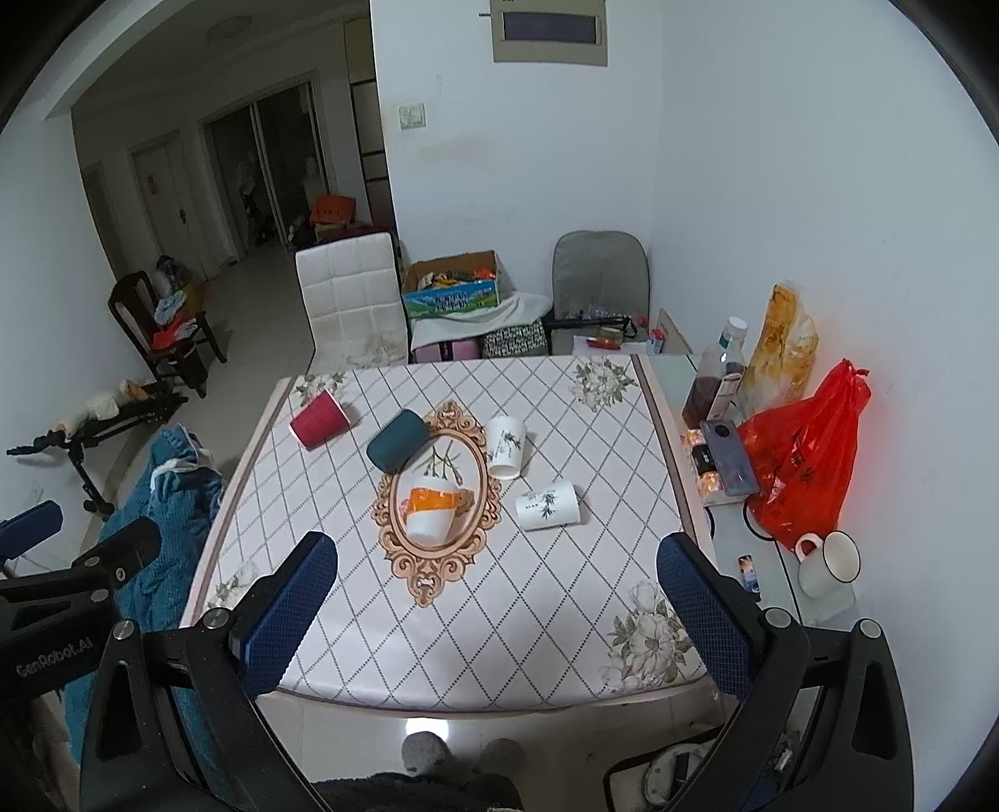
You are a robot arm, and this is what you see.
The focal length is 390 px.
If the image were cropped to keep only x < width / 2, would the part of the red bag at x=806, y=450 be cut out? Yes
To centre the red bag at x=806, y=450 by extending the frame, which side should I extend, right or left? Right
Turned upside down by a half turn, would the image show the red cup at x=319, y=420 in its left half? No
Dragging the red cup at x=319, y=420 to the right in the image: toward the centre or away from the centre? Toward the centre
